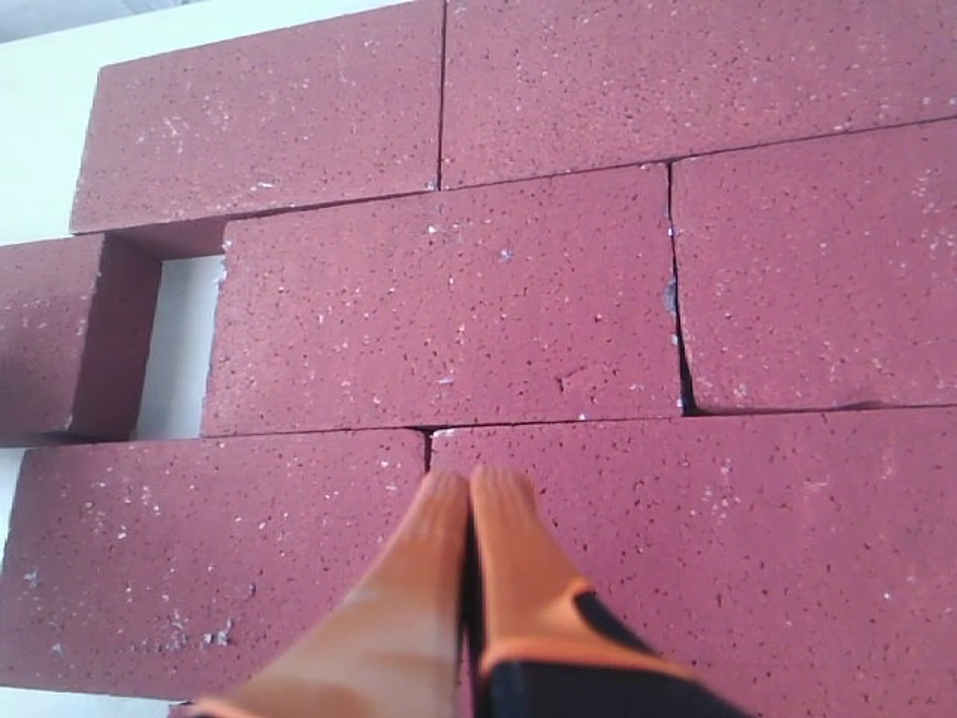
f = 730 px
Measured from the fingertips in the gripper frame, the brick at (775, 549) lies 11.5 centimeters right, 10.5 centimeters down and 13.1 centimeters forward.
